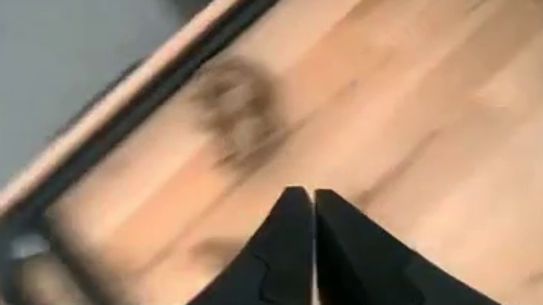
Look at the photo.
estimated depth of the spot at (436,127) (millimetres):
421
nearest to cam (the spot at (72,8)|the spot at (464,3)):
spot at (464,3)
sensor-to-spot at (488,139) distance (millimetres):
416
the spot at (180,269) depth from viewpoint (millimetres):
421
